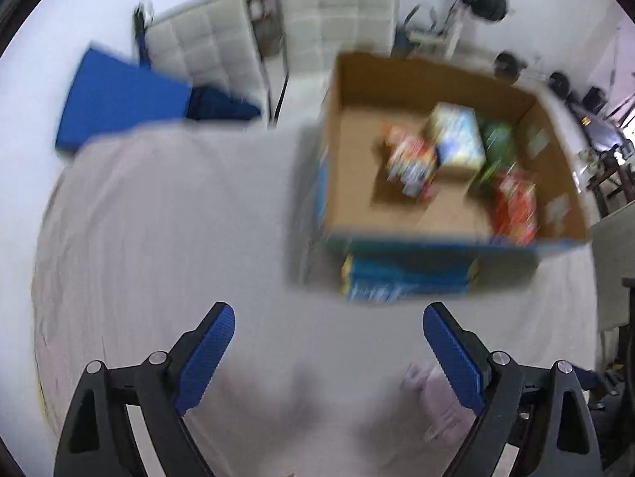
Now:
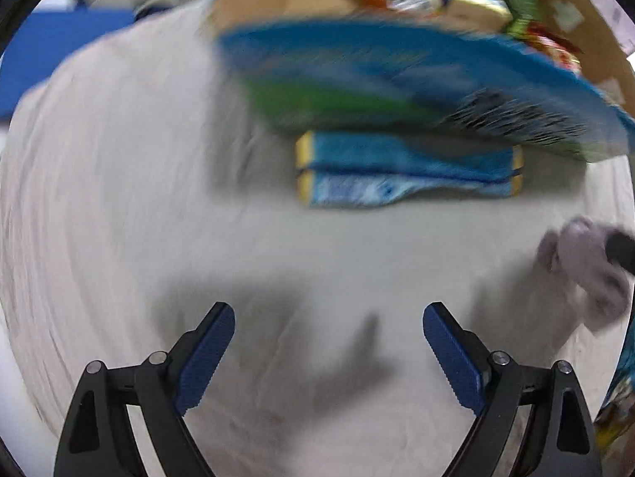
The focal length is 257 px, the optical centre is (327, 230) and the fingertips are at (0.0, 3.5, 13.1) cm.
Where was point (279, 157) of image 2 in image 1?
[336, 267]
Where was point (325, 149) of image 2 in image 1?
[358, 266]
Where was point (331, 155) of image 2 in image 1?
[360, 269]
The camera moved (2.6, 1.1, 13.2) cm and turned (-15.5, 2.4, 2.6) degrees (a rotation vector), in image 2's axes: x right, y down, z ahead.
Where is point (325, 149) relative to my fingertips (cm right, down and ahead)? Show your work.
Match in image 1: (358, 266)
Lens distortion: small
Corrected for the turn = (358, 266) rotated by (15.5, -2.4, -2.6) degrees = (347, 195)
Parallax in y = 195 - 149 = 46 px
Pixels from centre = 195 - 230 = -35 px
Depth = (focal length * move down - pixels from centre * move ahead) / parallax = (257 * 1.1 - (-35) * 13.2) / 46 = (282.7 - (-462)) / 46 = 744.7 / 46 = 16.2 cm
Right of the camera: about -0.1 cm
Down from the camera: about -5.3 cm
From the fingertips = (right, down, depth) - fingertips = (-0.1, -5.3, 16.2) - (0.0, 3.5, 13.1) = (-0.1, -8.8, 3.1) cm
Would closing now pinch that exact spot? no
